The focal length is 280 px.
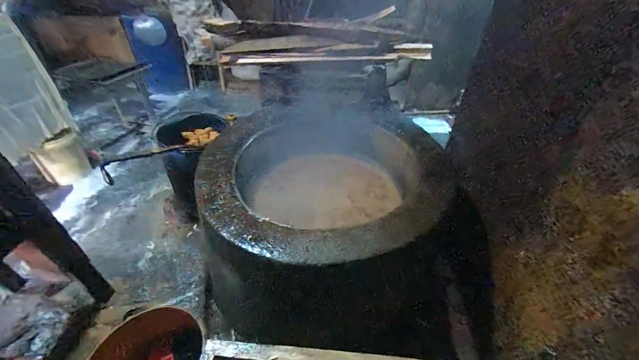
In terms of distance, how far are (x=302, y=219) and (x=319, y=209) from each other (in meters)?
0.10

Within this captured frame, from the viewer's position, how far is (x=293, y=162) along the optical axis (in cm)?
137.8

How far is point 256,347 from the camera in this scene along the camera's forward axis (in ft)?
1.66

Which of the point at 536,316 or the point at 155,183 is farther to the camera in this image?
the point at 155,183

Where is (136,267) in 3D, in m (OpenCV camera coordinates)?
(-1.021, 0.489, 1.569)

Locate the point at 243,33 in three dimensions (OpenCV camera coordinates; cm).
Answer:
(-49.7, -94.9, 182.0)

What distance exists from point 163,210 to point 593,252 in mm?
2030

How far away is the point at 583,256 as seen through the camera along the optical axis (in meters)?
0.73

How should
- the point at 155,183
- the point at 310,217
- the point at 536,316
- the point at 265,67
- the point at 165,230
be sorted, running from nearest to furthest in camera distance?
the point at 536,316 → the point at 310,217 → the point at 165,230 → the point at 265,67 → the point at 155,183

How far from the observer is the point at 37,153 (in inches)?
80.44

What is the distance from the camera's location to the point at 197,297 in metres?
1.38

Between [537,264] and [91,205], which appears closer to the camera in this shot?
[537,264]

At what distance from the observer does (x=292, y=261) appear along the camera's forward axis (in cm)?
83.0

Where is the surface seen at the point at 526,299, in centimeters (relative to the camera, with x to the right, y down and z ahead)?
(57.1, 33.0, 77.4)

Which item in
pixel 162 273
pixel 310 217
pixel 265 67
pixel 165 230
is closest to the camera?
pixel 310 217

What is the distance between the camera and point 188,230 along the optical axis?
66.34 inches

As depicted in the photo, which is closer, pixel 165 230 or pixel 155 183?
pixel 165 230

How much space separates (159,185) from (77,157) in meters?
0.63

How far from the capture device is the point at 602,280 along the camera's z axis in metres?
0.67

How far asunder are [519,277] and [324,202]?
0.81m

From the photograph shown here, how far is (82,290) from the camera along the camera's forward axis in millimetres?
1466

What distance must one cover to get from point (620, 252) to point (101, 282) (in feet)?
6.89

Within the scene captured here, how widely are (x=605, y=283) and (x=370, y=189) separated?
867 millimetres
